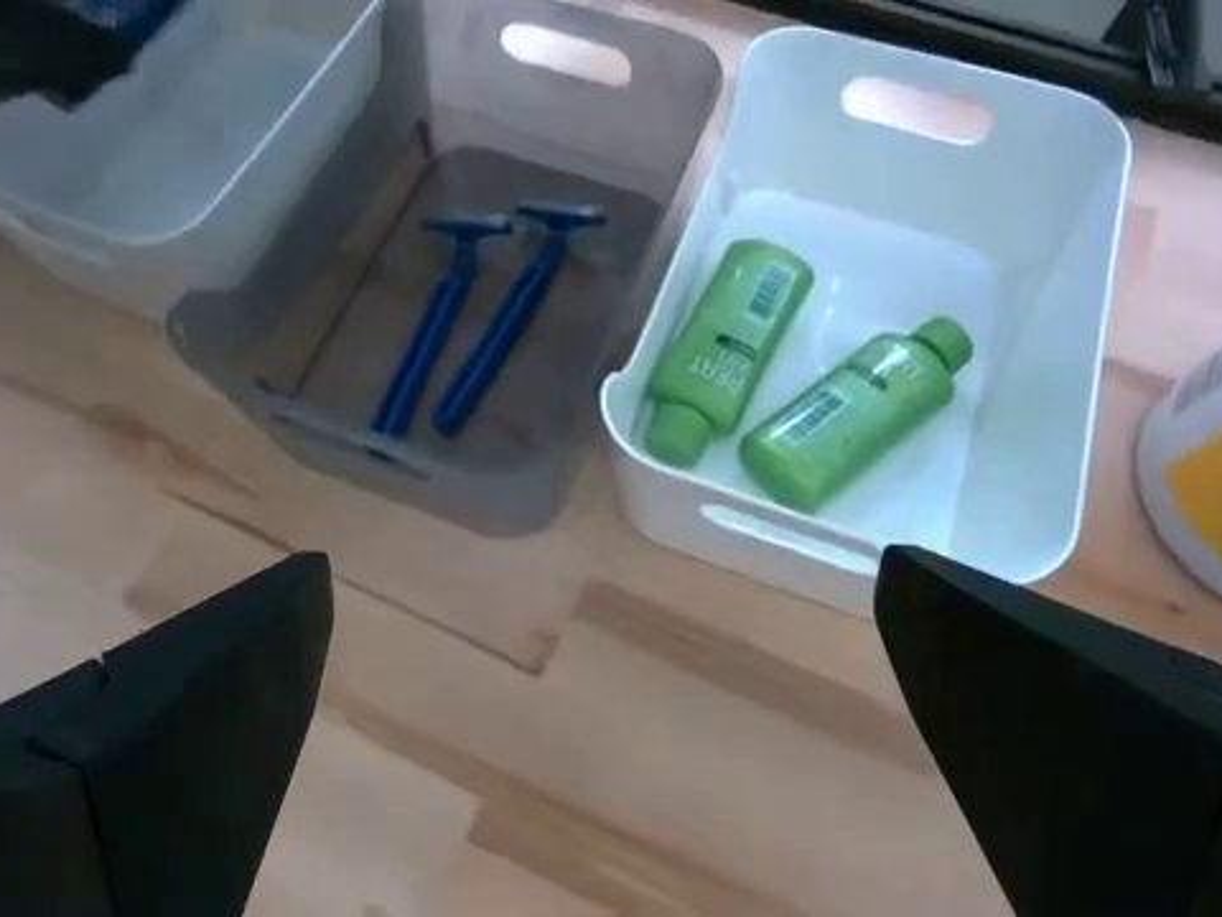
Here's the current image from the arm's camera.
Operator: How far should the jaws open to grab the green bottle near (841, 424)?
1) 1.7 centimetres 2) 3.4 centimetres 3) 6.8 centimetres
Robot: 2
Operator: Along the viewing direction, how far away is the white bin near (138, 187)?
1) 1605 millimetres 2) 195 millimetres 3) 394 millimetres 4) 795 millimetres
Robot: 3
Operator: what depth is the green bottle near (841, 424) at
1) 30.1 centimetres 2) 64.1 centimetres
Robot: 1
